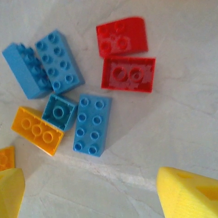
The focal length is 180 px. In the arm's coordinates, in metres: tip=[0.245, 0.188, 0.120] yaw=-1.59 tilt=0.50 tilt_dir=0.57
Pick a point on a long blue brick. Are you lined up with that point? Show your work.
Long blue brick: pixel (93, 125)
Going straight down, the gripper lands at: (117, 135)
Error right in the image ≈ -0.023 m
Error up in the image ≈ 0.015 m
Image right, in the arm's axes = (cos(yaw), sin(yaw)) = (cos(-1.59), sin(-1.59)) = (-0.019, -1.000)
Image up, in the arm's axes = (-sin(yaw), cos(yaw)) = (1.000, -0.019)
Move = error right × image right + error up × image up = -0.023 × (-0.019, -1.000) + 0.015 × (1.000, -0.019) = (0.015, 0.023) m
Target = tip + move = (0.245, 0.188) + (0.015, 0.023) = (0.260, 0.211) m
Distance to move = √(0.015² + 0.023²) = 0.027 m
Lined up (within 0.02 m)? 0.027 ≥ 0.02, so no
